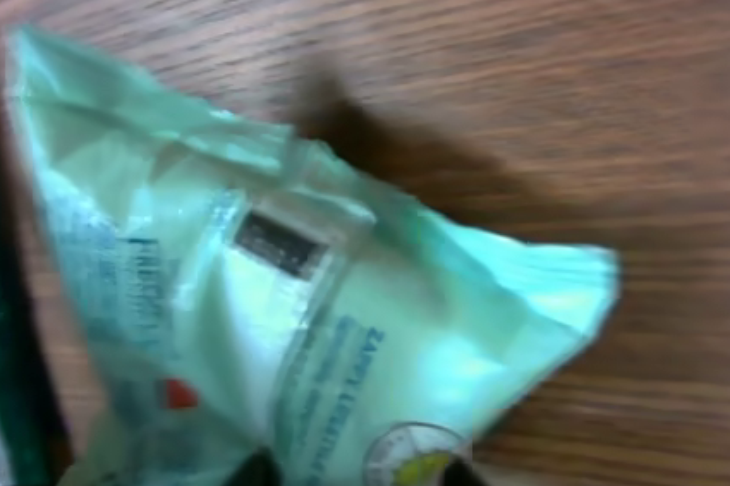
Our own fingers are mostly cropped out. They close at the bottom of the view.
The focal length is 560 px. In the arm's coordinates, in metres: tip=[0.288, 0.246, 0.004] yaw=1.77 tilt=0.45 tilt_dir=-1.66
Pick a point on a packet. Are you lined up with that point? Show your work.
Packet: pixel (322, 327)
Spot straight below the gripper: (355, 481)
Offset right in the picture ≈ 0.000 m
Offset up in the picture ≈ 0.033 m
Picture right, in the arm's axes = (cos(yaw), sin(yaw)) = (cos(1.77), sin(1.77)) = (-0.198, 0.980)
Picture up, in the arm's axes = (-sin(yaw), cos(yaw)) = (-0.980, -0.198)
Move = offset right · picture right + offset up · picture up = 0.000 · (-0.198, 0.980) + 0.033 · (-0.980, -0.198) = (-0.032, -0.007) m
New position = tip + move = (0.288, 0.246) + (-0.032, -0.007) = (0.256, 0.239) m
Length of the move = √((-0.032)² + (-0.007)²) = 0.033 m
Lined up (within 0.02 m)? 0.033 ≥ 0.02, so no
